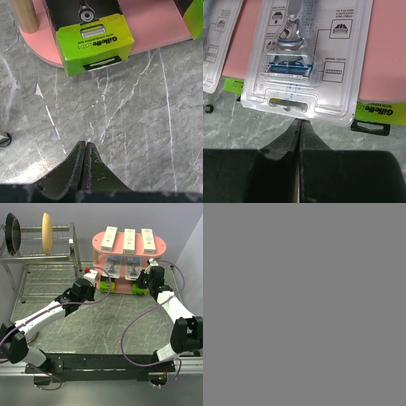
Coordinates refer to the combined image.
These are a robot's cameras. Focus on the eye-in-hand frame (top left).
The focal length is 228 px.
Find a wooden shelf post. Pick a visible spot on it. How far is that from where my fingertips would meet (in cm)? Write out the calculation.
Where the fingertips would meet: pixel (87, 147), depth ≈ 14.9 cm
Wooden shelf post: pixel (21, 6), depth ≈ 29.9 cm
Forward = object depth - fingertip depth = 29.9 - 14.9 = 15.0 cm
Right of the fingertips ≈ -9.3 cm
Down from the fingertips ≈ -16.9 cm
Total distance = sqrt(forward^2 + right^2 + down^2) = sqrt(15.0^2 + (-9.3)^2 + (-16.9)^2) = 24.4 cm
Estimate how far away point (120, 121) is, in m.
0.364
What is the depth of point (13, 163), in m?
0.338
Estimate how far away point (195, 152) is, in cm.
36.0
